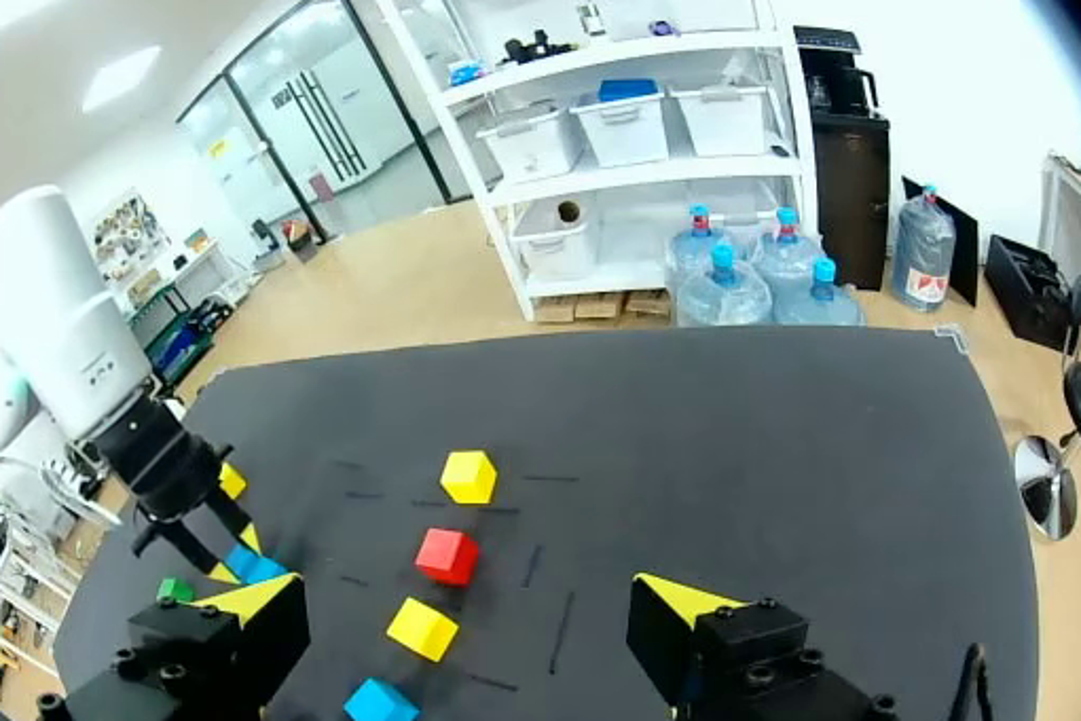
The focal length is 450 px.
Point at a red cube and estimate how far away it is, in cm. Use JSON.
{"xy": [449, 555], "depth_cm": 29.7}
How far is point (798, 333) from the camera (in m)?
0.34
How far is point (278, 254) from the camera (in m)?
4.60
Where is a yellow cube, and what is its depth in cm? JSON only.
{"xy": [419, 629], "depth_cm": 26.6}
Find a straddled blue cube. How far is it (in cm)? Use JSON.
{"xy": [377, 705], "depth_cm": 23.6}
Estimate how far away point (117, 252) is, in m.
3.15
